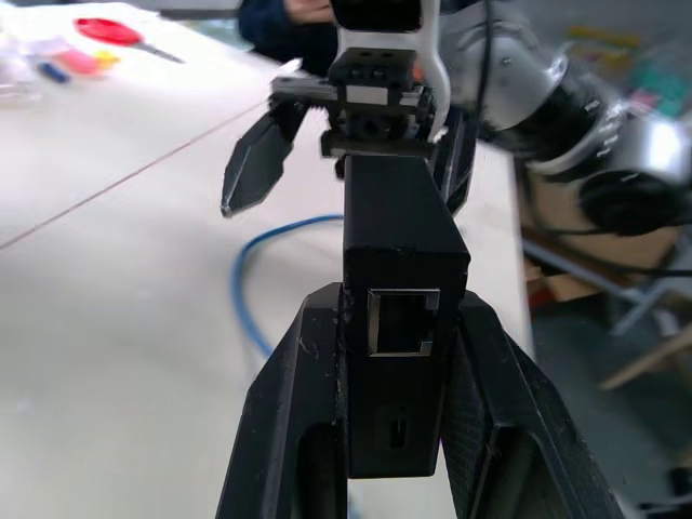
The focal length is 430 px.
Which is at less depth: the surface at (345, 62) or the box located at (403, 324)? The box located at (403, 324) sits closer.
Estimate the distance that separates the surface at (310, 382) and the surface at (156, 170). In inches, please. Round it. The distance is about 14 inches.
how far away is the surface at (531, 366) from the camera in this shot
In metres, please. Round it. 0.07 metres.
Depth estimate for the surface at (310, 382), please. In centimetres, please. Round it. 6 centimetres from the camera.
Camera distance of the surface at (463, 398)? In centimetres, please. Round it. About 7 centimetres from the camera.
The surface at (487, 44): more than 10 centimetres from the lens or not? Yep
